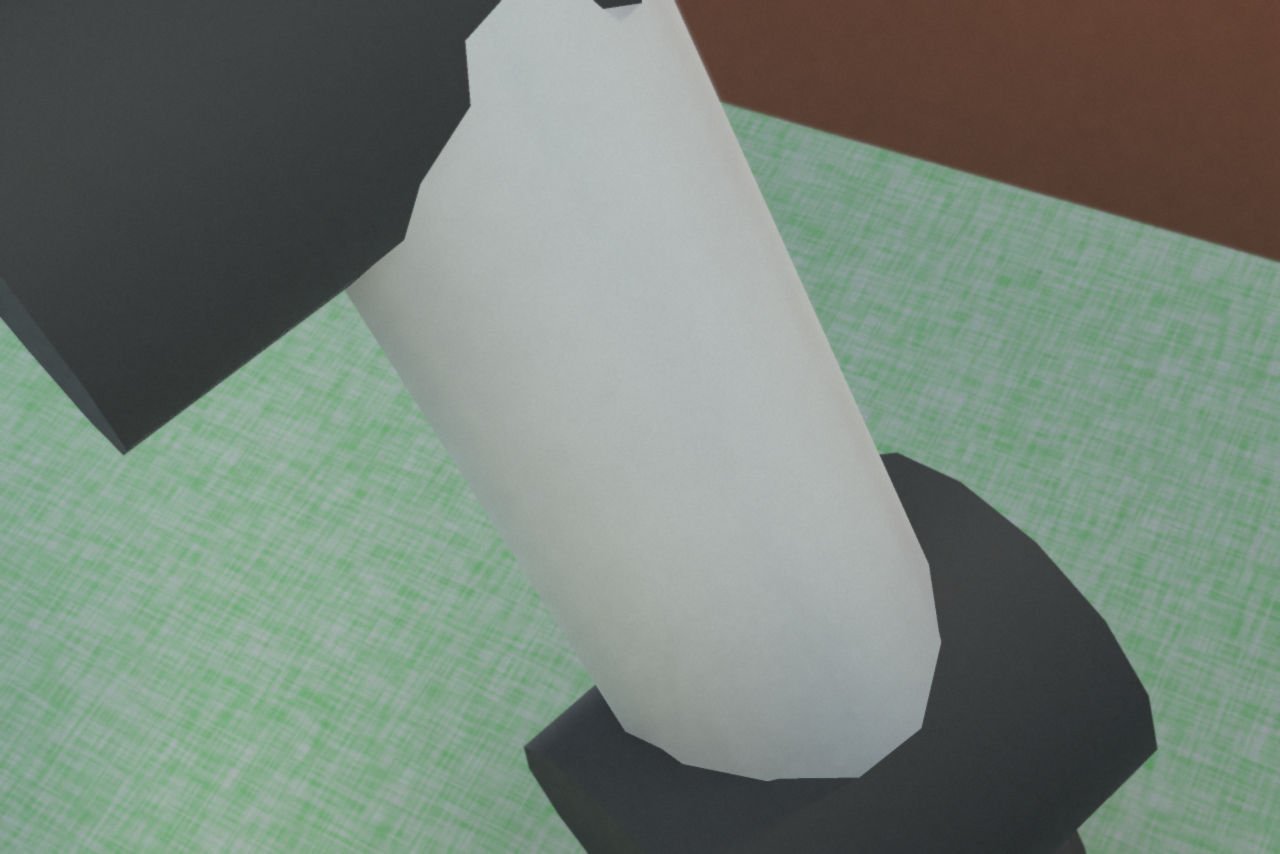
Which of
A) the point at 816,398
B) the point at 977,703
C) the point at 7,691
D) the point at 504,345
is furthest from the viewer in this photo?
the point at 7,691

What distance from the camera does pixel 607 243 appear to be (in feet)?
0.878

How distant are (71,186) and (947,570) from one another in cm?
19.4

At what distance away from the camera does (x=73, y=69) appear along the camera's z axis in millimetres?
220

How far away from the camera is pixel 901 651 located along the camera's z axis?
13.08 inches

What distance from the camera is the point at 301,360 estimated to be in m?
0.623

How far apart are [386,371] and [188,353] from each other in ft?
1.217

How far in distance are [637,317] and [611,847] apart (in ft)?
0.447

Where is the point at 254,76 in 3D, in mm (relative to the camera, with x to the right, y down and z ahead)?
(-49, -45, 229)

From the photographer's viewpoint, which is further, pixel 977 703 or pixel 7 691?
pixel 7 691

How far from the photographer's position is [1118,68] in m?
0.977

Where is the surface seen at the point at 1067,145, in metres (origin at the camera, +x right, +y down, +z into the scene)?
(0.251, -0.165, 1.047)

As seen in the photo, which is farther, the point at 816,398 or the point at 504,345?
the point at 816,398

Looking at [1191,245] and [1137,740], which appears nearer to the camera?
[1137,740]

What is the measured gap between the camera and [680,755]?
336mm

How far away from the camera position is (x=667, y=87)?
0.885 feet

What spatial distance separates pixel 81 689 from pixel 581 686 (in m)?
0.161

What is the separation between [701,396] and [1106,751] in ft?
0.424

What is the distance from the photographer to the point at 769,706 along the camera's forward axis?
32.2 centimetres

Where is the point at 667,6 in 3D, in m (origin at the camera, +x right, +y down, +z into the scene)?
(0.004, -0.065, 0.276)

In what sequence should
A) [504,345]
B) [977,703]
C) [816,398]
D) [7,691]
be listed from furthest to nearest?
1. [7,691]
2. [977,703]
3. [816,398]
4. [504,345]

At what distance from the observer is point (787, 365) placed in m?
0.298

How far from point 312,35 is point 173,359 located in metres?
0.048
